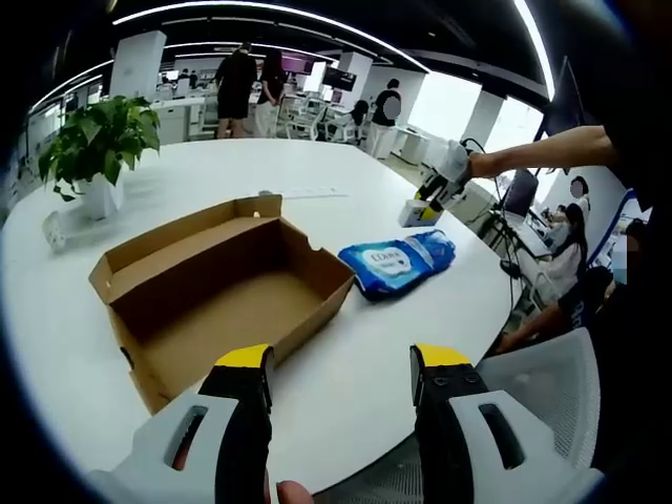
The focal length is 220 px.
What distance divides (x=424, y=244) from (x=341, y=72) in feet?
13.00

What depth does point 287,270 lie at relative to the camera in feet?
1.21

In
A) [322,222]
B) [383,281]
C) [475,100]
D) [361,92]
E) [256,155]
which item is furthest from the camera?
[361,92]

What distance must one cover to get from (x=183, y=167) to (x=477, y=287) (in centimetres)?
96.0

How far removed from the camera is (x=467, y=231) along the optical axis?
0.76 m

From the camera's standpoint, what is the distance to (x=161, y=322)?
217 millimetres

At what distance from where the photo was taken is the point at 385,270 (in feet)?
1.28

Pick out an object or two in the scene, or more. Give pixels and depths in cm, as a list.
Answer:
- blue wipes pack (398, 261): 42.2 cm
- shoe box (219, 297): 29.0 cm
- white table (368, 378): 26.8 cm
- small white carton (416, 213): 47.1 cm

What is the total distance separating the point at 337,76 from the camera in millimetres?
2964

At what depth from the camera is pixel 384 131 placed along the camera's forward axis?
136.65 inches

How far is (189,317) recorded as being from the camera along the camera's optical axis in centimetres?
24.7

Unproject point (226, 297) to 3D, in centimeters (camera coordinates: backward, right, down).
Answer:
(-29.5, -17.8, 7.1)

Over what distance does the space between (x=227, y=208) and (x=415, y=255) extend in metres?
0.40

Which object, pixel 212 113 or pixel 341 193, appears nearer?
pixel 341 193

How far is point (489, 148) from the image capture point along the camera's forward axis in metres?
3.68

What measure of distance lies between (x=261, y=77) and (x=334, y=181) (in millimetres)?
2463

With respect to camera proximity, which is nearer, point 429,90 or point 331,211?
point 331,211

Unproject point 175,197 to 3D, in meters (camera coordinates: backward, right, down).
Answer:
(-0.433, -0.429, -0.134)
